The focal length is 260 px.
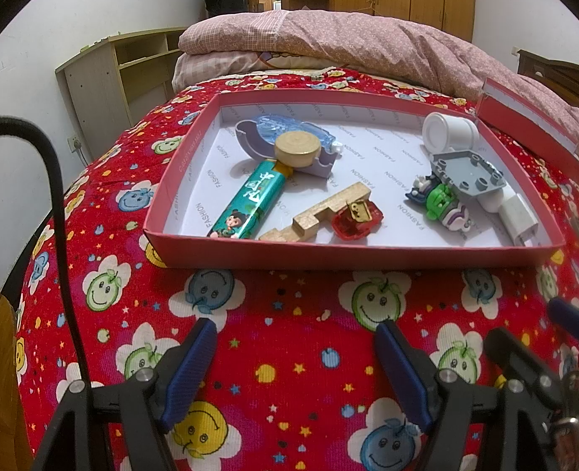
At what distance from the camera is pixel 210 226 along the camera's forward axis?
15.2cm

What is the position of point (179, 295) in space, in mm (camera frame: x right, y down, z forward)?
(-59, 31, 125)

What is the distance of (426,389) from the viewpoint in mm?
61

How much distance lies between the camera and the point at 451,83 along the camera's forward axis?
0.527 metres

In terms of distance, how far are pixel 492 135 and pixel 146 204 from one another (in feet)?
1.077

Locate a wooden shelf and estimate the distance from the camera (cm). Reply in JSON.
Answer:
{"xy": [117, 82], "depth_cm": 82.9}

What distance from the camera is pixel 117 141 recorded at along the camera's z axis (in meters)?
0.295

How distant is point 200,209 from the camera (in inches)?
6.33

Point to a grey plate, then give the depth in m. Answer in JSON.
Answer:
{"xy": [466, 174], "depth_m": 0.150}

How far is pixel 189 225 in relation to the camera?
15.2 cm

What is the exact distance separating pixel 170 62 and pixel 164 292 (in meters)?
2.117

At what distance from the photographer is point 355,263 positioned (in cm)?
12.1

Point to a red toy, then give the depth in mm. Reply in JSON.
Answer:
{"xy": [356, 219], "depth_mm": 134}

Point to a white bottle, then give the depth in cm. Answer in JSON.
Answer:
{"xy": [450, 132], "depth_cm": 17.1}

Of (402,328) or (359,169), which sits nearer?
(402,328)

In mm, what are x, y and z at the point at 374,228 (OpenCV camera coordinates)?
(51, -4, 149)

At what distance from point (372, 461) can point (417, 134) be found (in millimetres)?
272

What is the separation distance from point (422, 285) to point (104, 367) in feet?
0.592

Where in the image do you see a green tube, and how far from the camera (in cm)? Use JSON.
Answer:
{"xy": [249, 204], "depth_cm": 14.7}

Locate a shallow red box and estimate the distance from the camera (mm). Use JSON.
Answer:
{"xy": [347, 257], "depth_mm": 116}

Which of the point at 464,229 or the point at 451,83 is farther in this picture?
the point at 451,83

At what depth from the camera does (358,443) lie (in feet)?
0.265

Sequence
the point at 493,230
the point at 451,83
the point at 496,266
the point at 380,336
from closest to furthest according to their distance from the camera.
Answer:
the point at 380,336
the point at 496,266
the point at 493,230
the point at 451,83
